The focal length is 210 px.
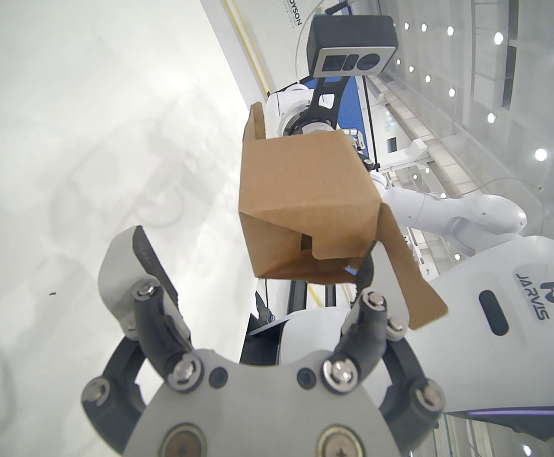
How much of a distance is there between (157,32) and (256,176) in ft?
1.22

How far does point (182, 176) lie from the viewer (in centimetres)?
31.7

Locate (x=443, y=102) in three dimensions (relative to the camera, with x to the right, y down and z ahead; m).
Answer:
(4.103, -2.964, 4.418)

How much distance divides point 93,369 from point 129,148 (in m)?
0.23

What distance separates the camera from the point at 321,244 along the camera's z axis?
5.10 inches

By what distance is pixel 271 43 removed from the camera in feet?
7.58

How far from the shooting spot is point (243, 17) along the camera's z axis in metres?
2.18

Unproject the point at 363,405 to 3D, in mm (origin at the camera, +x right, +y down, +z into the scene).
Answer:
(25, 44, 51)

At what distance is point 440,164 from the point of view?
4.59 meters

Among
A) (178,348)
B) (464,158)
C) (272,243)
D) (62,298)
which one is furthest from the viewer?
(464,158)

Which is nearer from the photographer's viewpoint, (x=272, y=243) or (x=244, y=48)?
(x=272, y=243)

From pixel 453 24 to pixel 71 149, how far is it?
6.23m

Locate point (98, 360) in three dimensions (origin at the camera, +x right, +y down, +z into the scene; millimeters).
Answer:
(-149, 114, 174)

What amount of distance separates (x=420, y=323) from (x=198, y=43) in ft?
1.90

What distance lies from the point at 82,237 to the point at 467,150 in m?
6.20

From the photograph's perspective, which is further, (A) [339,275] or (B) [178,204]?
(B) [178,204]

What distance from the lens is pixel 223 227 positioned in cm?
39.9

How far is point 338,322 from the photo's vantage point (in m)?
0.49

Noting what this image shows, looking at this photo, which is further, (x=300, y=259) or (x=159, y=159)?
(x=159, y=159)

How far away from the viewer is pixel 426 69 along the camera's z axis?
4.50 meters

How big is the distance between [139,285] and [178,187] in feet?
0.85

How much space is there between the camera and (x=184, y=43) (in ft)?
1.20

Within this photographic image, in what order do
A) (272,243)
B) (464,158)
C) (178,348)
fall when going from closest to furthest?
1. (178,348)
2. (272,243)
3. (464,158)
